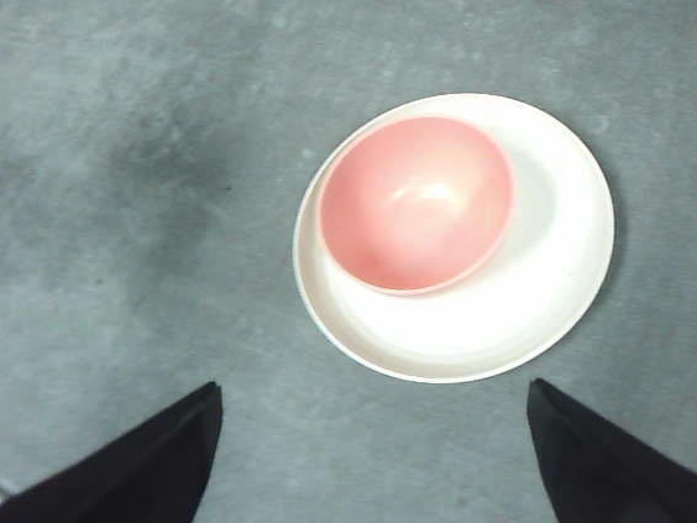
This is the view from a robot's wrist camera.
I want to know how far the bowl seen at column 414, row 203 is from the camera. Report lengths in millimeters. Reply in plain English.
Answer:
About 398 mm.
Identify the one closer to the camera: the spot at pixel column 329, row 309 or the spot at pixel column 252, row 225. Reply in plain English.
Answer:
The spot at pixel column 329, row 309 is in front.
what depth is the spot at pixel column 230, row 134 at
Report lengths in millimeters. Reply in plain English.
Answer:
About 469 mm.
